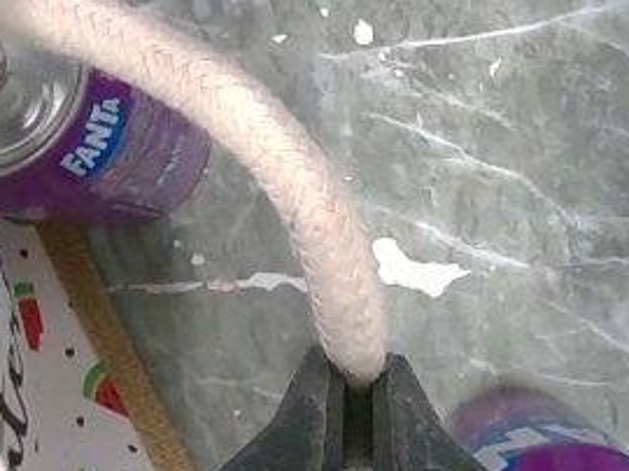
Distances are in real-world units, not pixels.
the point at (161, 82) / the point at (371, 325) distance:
45 mm.
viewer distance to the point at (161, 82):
129 mm.
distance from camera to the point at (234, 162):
318 mm.
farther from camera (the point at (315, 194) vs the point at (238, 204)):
The point at (238, 204).
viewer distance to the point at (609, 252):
304 mm.
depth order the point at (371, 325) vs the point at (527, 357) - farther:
The point at (527, 357).
